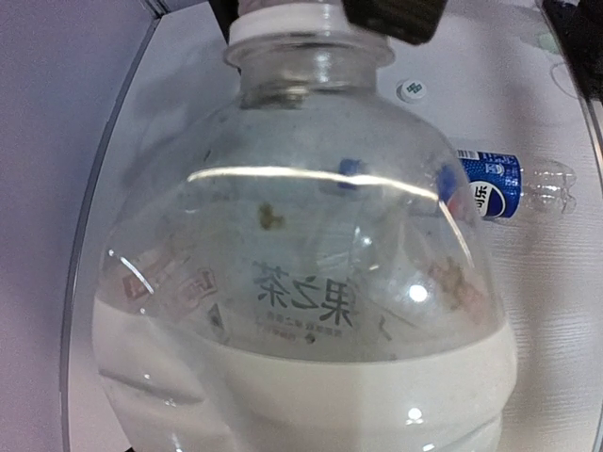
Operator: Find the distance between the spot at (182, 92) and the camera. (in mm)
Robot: About 440 mm
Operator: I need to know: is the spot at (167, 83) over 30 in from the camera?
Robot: No
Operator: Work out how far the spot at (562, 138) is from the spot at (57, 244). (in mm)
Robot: About 718 mm
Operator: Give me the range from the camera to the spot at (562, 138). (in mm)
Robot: About 280 mm
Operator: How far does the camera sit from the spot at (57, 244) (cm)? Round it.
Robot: About 41 cm
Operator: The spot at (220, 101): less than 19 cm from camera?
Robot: No
